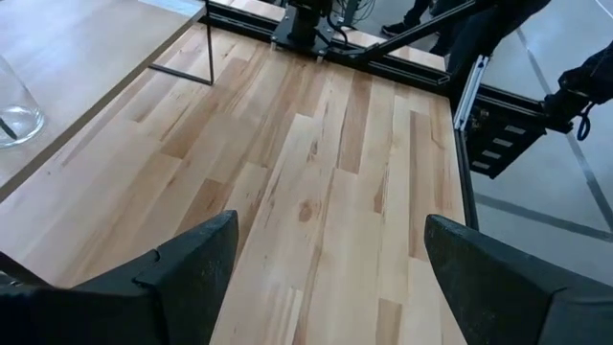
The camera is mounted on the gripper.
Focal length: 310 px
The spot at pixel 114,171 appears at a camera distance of 0.428 m.
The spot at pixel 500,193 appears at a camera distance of 1.835 m.
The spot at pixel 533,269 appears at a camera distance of 0.067 m.
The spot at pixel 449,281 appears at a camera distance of 0.091 m.
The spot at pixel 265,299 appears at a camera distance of 0.363 m.
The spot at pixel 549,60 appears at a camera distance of 2.887 m.
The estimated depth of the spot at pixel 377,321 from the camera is 0.372 m.
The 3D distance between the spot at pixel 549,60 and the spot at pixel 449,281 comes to 3.741 m.
